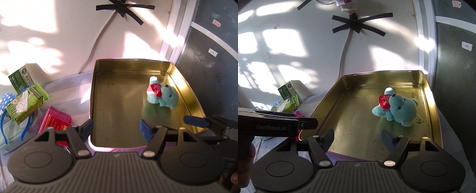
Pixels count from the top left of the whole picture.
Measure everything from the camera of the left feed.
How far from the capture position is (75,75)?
0.42 m

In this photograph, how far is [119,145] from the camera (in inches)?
9.84

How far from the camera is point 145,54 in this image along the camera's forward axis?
500 millimetres

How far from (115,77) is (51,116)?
0.27 meters

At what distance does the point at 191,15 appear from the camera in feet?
0.90

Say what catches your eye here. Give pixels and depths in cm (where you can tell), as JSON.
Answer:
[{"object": "blue dotted headband", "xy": [7, 101]}, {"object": "open gold tin tray", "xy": [119, 62], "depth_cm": 39.6}, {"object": "small teal plush bear", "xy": [165, 95], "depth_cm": 29.8}, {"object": "green box", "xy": [21, 78]}]

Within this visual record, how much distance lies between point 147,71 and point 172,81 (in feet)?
0.36

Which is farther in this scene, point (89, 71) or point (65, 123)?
point (89, 71)

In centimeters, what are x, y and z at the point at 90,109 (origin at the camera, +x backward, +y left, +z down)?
(-23.8, 5.6, 3.0)

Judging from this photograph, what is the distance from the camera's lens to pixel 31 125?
0.22 metres

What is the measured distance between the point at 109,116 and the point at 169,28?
46.9 centimetres

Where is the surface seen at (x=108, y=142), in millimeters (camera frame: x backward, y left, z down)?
(-253, 17, 115)

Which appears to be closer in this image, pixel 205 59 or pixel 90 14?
pixel 90 14

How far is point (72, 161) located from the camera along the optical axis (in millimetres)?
51

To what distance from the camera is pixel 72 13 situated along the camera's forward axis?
245mm

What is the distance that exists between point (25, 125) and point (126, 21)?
46.9cm

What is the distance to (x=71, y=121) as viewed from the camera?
0.932ft
